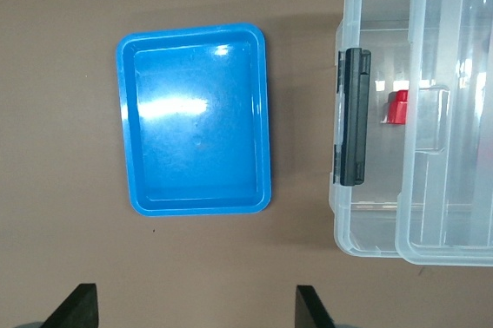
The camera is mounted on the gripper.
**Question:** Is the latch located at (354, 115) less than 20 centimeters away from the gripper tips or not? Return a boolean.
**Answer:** false

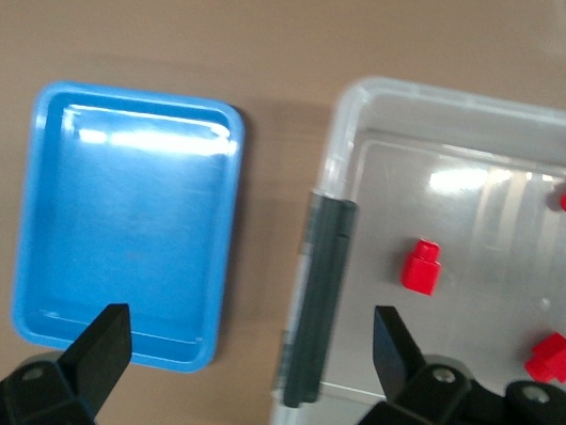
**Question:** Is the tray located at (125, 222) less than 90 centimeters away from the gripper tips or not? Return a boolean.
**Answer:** true

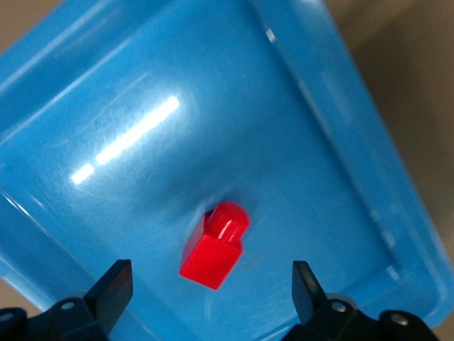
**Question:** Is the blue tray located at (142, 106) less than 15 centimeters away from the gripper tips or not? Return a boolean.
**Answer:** true

